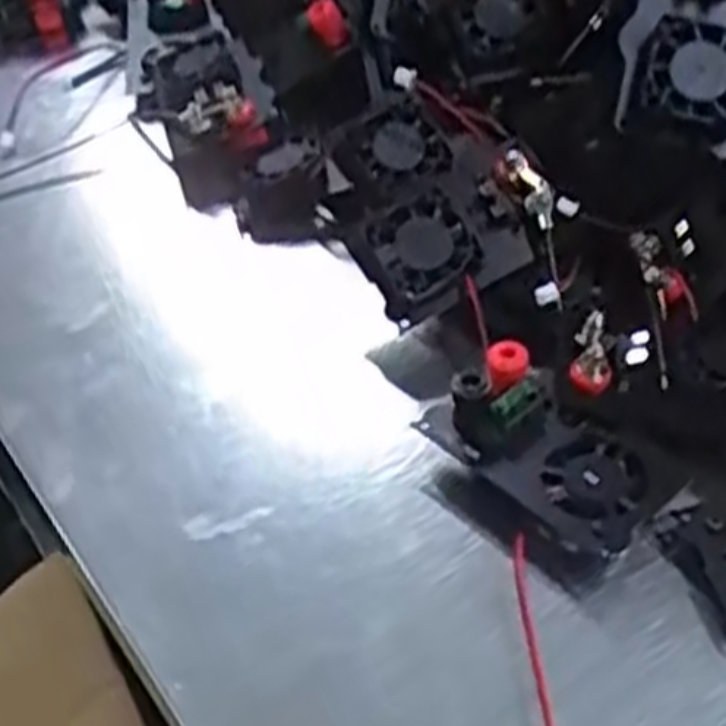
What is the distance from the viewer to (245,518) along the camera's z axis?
0.438 metres

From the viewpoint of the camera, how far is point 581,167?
483 millimetres

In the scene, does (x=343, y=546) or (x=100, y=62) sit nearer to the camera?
(x=343, y=546)

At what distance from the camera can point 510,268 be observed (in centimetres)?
47.7

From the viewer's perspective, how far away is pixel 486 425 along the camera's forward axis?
41.9 cm

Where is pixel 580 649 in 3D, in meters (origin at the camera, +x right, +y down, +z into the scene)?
(0.072, 0.095, 0.383)

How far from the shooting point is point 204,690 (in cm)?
39.3

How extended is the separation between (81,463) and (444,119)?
220 mm

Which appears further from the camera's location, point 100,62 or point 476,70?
point 100,62

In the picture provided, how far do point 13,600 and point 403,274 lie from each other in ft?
1.899

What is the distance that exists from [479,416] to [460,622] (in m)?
0.075

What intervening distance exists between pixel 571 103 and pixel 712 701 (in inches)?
9.84

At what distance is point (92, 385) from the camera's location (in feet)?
1.604

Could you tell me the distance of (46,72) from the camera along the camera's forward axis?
25.06 inches

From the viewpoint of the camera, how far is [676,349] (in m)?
0.440

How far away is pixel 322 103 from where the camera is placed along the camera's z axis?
1.860ft

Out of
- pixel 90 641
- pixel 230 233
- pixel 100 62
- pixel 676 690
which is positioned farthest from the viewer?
pixel 90 641

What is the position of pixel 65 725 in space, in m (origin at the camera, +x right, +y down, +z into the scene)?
(-0.215, 0.262, 0.844)

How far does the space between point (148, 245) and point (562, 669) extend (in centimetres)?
28.4

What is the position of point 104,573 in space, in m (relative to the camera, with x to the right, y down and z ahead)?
(-0.095, 0.077, 0.430)

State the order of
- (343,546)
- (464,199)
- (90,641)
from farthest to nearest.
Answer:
(90,641)
(464,199)
(343,546)

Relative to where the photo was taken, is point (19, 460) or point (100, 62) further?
point (100, 62)

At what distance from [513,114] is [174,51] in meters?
0.195
